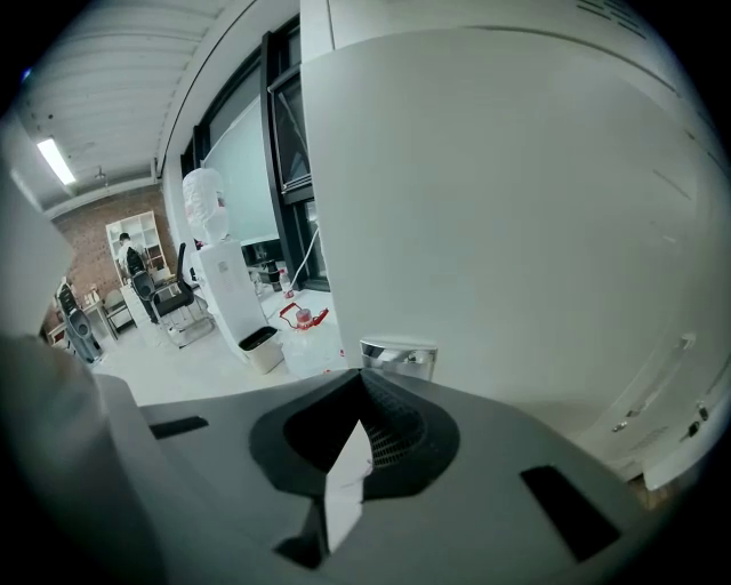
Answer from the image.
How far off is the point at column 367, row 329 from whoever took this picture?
About 140 millimeters.
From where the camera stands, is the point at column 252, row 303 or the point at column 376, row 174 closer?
I'd say the point at column 376, row 174.
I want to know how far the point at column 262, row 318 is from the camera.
About 1144 millimeters from the camera.
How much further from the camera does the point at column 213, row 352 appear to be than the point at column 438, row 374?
About 1109 millimeters further away.
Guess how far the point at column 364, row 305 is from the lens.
It's 130 millimeters away.
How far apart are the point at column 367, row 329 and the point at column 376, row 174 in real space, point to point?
approx 113 millimeters
